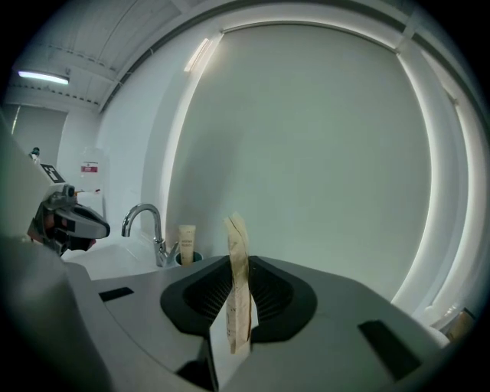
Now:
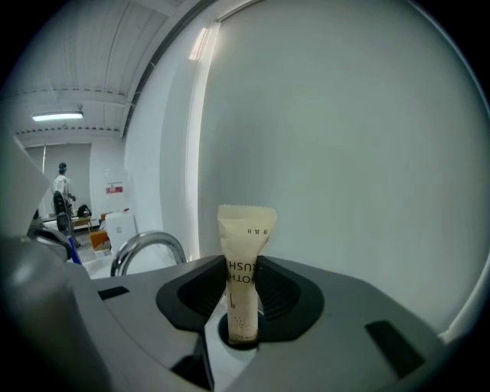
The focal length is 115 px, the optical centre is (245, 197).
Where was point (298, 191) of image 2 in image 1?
[236, 194]
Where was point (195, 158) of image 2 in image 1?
[172, 160]
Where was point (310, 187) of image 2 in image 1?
[242, 192]
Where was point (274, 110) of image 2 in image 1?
[230, 140]
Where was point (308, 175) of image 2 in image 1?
[242, 185]
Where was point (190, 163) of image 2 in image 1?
[168, 163]
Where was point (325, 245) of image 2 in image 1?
[250, 228]
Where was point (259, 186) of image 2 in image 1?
[214, 188]
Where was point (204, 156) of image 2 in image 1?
[179, 160]
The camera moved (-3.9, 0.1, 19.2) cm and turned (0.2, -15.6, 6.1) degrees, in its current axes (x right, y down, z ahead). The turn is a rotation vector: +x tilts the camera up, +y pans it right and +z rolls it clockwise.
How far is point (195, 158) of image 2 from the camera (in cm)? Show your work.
Same point in image 1: (172, 160)
Lens distortion: too large to triangulate
Depth by eye ≈ 46.8 cm
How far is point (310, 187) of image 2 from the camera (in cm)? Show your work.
Same point in image 1: (242, 192)
Lens distortion: too large to triangulate
Depth by eye ≈ 24.4 cm
